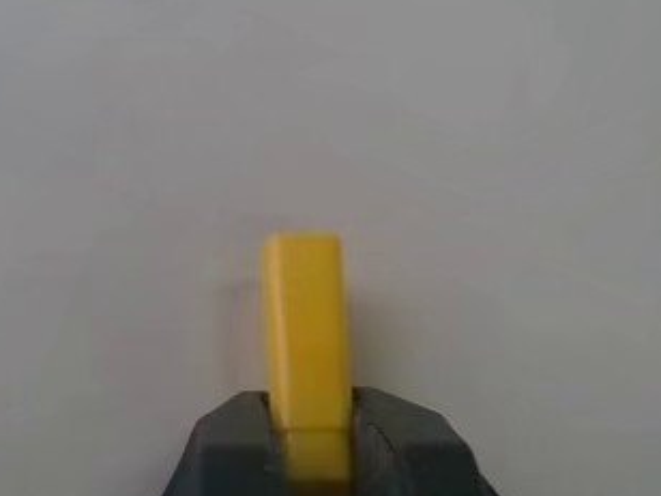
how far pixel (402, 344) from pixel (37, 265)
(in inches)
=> The distance from pixel (402, 344) to pixel (37, 265) is 1.9 inches.
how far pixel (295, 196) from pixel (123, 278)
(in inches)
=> The distance from pixel (295, 196) to pixel (123, 278) is 1.1 inches.
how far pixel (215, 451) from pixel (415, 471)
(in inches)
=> The distance from pixel (215, 451) to pixel (415, 471) is 0.7 inches.
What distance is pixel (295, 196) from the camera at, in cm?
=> The camera is separated from pixel (295, 196) by 12.0 centimetres.
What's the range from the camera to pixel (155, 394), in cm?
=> Along the camera's viewing axis, pixel (155, 394) is 9.8 centimetres out.
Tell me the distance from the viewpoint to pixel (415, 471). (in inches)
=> Pixel (415, 471) is at a depth of 2.9 inches.
